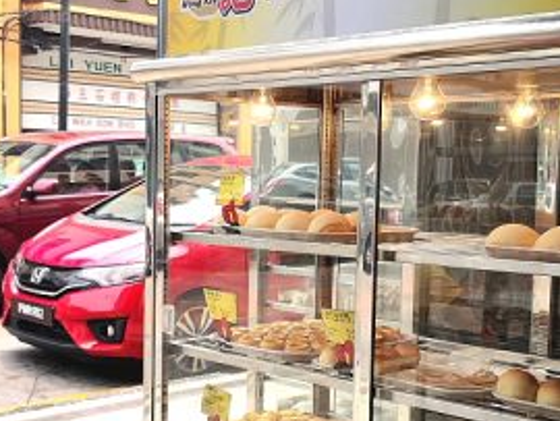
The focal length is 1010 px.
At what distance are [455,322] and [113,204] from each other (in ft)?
18.8

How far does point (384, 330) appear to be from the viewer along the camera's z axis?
116 inches

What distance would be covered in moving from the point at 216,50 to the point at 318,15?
1.30ft

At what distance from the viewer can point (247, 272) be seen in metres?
3.74

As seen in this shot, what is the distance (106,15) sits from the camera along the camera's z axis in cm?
2020

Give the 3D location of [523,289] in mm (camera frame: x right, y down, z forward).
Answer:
(769, 250, 3219)

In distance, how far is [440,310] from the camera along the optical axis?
337cm

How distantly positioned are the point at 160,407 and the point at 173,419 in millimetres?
85

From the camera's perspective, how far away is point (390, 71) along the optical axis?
248 centimetres

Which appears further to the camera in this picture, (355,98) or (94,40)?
(94,40)

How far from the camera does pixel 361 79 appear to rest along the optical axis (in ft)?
8.37

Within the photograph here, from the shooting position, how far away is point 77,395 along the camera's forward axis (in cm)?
730

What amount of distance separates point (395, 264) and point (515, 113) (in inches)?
23.4

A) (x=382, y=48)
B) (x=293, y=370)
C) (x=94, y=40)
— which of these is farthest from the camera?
(x=94, y=40)

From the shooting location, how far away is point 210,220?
3350mm

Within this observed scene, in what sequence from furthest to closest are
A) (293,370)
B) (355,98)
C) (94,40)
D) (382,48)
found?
(94,40), (355,98), (293,370), (382,48)

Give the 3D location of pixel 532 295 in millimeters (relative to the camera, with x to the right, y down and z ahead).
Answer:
(793, 269, 3213)

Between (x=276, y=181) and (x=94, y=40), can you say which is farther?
(x=94, y=40)

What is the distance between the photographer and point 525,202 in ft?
10.2

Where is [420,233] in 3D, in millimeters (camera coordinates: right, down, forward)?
(413, 69, 3013)

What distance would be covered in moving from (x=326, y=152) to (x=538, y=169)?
0.84 metres

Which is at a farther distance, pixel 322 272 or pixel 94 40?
pixel 94 40

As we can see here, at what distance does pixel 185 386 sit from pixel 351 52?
1.33 meters
